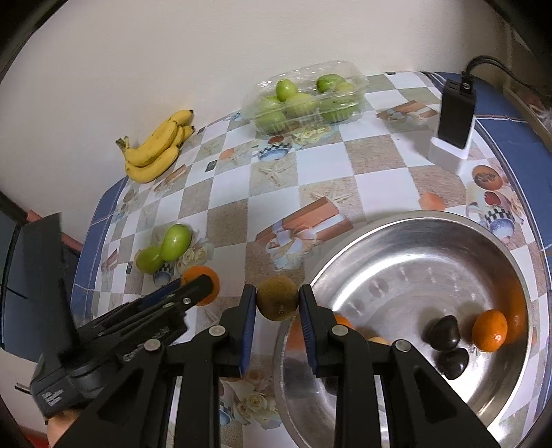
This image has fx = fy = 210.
Q1. Relative to the steel bowl at (407, 224), how far back does the spot at (120, 243) sit? Answer in a sentence.
A1. Depth-wise, the spot at (120, 243) exceeds the steel bowl at (407, 224) by 8.8 inches.

Q2. Where along the depth axis is the brown kiwi at (278, 298), counting from the camera? Answer in a sentence.
A2. As far as I can tell, the brown kiwi at (278, 298) is 4.3 inches from the camera.

Q3. Please report the distance between the lens and the spot at (425, 369). Answer in a sentence.
A3. Along the camera's viewing axis, the spot at (425, 369) is 1.9 inches out.

Q4. Is the camera more than 3 inches away from the spot at (279, 359)? Write 1 for yes and 0 for no.
A4. 1

